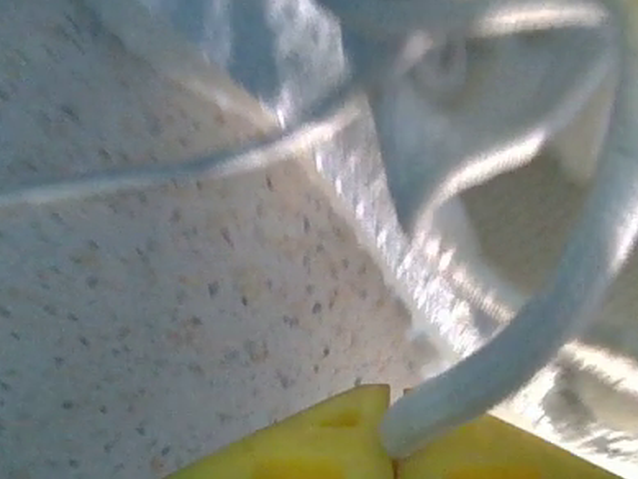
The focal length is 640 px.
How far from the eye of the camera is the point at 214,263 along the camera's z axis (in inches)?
6.60

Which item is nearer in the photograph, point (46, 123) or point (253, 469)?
point (253, 469)

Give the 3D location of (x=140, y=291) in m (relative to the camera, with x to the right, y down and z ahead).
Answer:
(-0.045, 0.013, 0.167)

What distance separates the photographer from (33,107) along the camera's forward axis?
16.9 cm

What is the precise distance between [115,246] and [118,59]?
0.160 ft

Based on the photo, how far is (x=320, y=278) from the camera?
0.549 ft

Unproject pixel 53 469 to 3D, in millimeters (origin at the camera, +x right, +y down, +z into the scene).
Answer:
(-64, 55, 166)

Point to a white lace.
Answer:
(609,210)

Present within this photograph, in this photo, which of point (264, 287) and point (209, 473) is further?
point (264, 287)

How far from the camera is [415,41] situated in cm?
14.9

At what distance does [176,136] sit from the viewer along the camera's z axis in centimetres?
16.9

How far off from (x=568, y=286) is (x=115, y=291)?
0.126 m

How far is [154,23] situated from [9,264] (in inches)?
2.82

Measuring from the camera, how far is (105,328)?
167mm

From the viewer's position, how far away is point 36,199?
0.168 meters

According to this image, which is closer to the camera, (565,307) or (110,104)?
(565,307)

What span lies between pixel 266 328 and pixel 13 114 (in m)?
0.085

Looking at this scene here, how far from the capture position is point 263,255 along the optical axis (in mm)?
168
